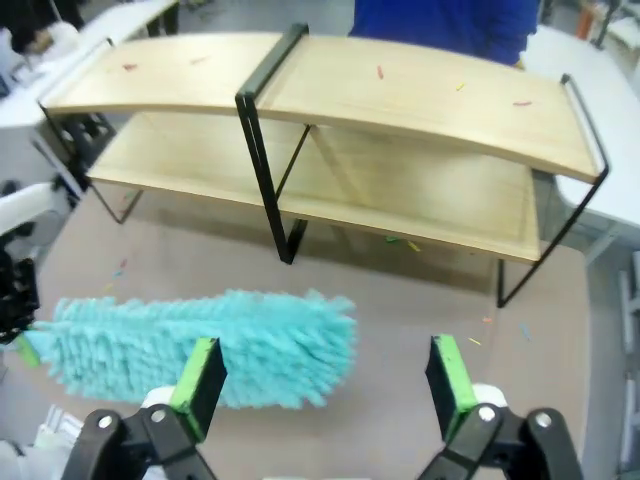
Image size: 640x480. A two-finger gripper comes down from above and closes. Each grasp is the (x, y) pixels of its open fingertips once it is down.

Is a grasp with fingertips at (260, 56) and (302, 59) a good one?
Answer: Yes

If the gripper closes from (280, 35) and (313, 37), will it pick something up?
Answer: No

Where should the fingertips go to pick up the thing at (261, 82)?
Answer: [[254, 62], [302, 61]]

